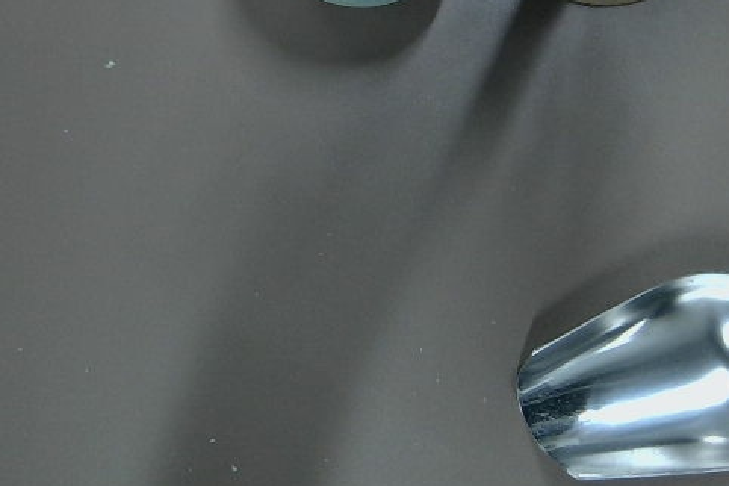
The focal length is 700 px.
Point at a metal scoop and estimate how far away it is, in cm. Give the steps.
Position in the image: (696, 377)
Edge pixels: (664, 283), (678, 473)
Span in pixels = √((678 - 664)² + (473 - 283)²) = 191 px
Actual span ≈ 9.9 cm
Depth = focal length × actual span / span in pixels = 700 × 9.9 / 191 = 36.3 cm
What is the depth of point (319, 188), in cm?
41.3
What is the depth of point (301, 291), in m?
0.40
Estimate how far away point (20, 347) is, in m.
0.40
